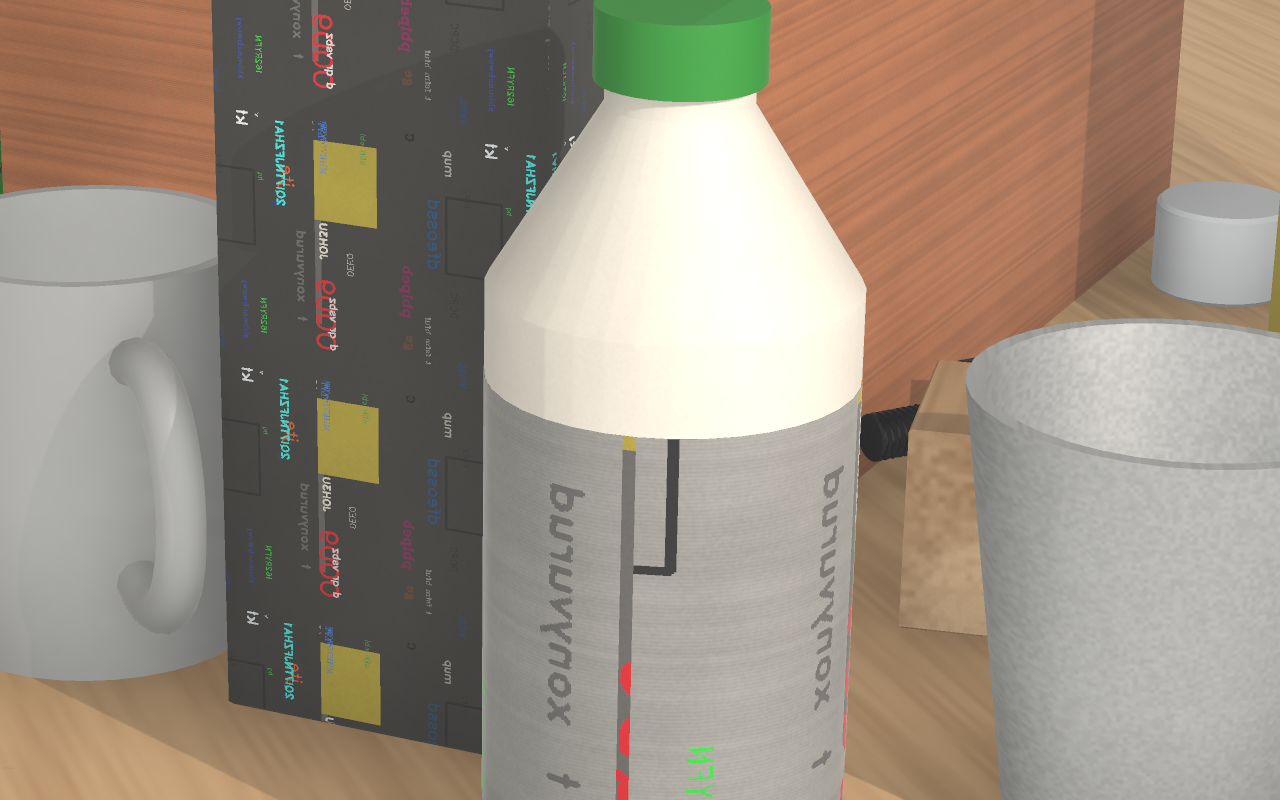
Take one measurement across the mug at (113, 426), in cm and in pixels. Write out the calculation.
Actual size ≈ 10.9 cm
Endpoints: (113, 185), (113, 679)
Apparent size = 679 - 185 = 494 px
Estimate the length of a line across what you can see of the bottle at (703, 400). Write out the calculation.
Actual size ≈ 6.5 cm
Endpoints: (483, 399), (861, 401)
Apparent size = √((861 - 483)² + (401 - 399)²) = 378 px
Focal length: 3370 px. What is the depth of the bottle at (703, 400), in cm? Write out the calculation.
Distance from the camera = focal length · actual size / apparent size = 3370 · 6.5 / 378 = 57.9 cm
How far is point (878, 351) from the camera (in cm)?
80.5
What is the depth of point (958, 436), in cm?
70.9
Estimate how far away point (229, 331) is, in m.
0.66
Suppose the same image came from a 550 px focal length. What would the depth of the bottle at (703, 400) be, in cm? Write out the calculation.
Distance from the camera = focal length · actual size / apparent size = 550 · 6.5 / 378 = 9.5 cm
